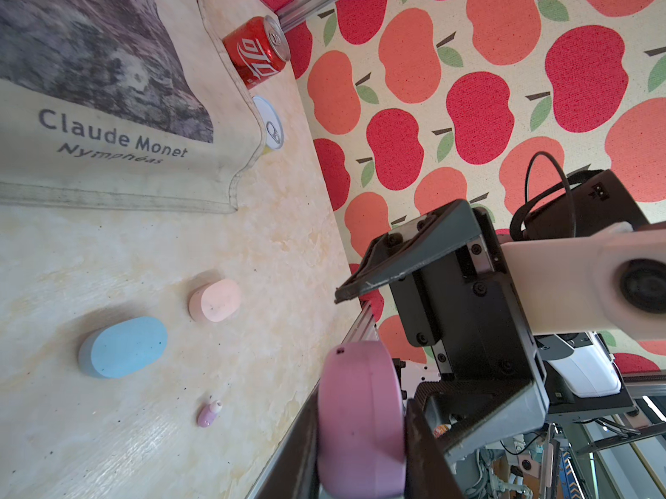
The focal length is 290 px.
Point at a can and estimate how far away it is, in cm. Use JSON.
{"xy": [257, 48], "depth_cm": 38.2}
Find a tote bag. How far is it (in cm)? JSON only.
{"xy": [89, 185], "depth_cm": 24.6}
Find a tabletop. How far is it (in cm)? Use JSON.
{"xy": [46, 441], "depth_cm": 20.2}
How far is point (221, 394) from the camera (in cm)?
33.6
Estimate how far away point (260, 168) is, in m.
0.495
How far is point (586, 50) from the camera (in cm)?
57.6
